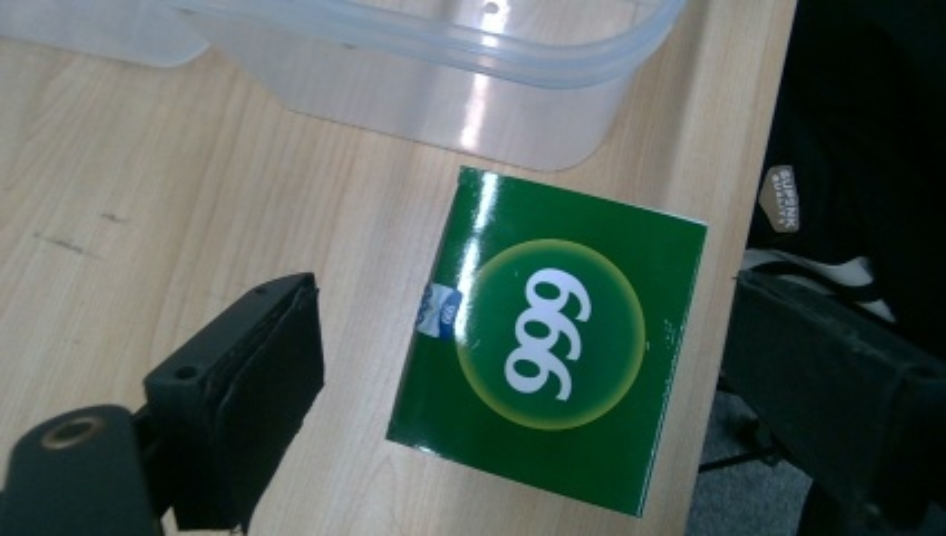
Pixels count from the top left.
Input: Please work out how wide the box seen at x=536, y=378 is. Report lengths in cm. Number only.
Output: 7.4
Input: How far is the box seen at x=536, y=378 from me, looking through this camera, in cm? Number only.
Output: 13.9
